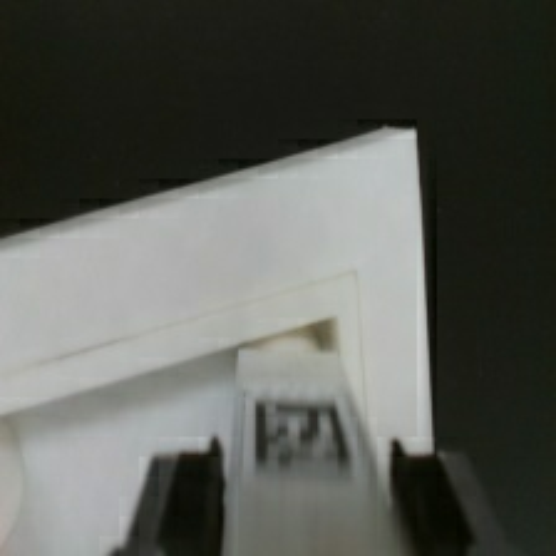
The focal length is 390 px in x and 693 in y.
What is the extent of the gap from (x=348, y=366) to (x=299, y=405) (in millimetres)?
39

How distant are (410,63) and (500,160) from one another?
4.0cm

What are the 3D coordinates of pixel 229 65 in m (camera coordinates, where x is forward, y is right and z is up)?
(0.137, -0.018, 0.041)

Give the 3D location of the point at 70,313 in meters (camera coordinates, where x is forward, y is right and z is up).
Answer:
(0.116, -0.062, -0.007)

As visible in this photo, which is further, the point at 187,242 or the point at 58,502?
the point at 58,502

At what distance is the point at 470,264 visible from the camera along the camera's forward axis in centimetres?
14.9

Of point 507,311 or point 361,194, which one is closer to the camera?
point 361,194

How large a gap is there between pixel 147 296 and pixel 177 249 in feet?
0.040

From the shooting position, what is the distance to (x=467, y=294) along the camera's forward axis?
0.151 m

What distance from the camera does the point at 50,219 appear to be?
139 mm

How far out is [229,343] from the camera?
0.392 ft

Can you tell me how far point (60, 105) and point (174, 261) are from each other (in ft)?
0.187

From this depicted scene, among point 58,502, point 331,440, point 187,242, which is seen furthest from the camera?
point 58,502

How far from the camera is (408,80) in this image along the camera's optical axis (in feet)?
0.461

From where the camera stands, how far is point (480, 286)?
0.494 feet

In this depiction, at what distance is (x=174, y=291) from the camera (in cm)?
11.7

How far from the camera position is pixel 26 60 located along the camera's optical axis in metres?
0.133

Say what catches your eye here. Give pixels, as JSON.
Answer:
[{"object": "leg", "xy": [301, 428]}]
